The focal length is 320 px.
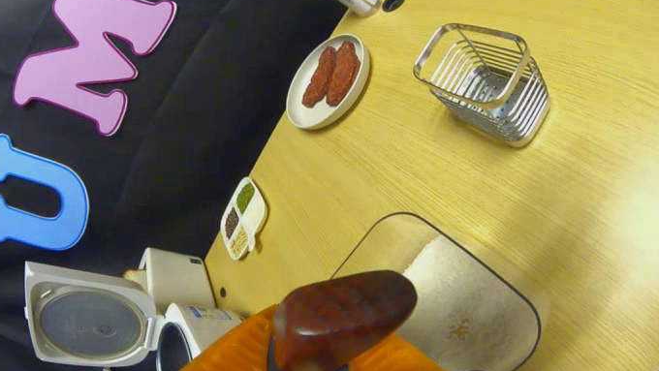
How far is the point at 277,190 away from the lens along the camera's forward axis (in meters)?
0.602

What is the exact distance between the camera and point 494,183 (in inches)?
11.54

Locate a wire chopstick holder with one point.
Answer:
(486, 81)

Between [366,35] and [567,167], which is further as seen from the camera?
[366,35]

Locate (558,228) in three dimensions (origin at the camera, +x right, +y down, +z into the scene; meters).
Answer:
(0.212, 0.047, 0.227)

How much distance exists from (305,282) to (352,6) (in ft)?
1.831

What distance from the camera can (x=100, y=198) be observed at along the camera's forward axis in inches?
23.54

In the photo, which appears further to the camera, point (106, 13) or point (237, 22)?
point (237, 22)

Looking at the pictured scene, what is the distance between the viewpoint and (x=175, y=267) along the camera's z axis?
61.0cm

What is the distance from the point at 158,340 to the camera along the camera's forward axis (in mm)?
436

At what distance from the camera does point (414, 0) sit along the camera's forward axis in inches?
18.05

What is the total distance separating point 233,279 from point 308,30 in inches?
27.57

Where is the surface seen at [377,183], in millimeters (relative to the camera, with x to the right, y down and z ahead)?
(66, -3, 419)

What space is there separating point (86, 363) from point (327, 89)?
744 millimetres

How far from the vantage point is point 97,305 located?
1.166 ft

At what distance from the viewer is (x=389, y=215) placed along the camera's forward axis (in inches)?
15.21

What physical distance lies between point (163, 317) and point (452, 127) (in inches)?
22.08

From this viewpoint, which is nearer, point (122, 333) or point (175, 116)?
point (122, 333)
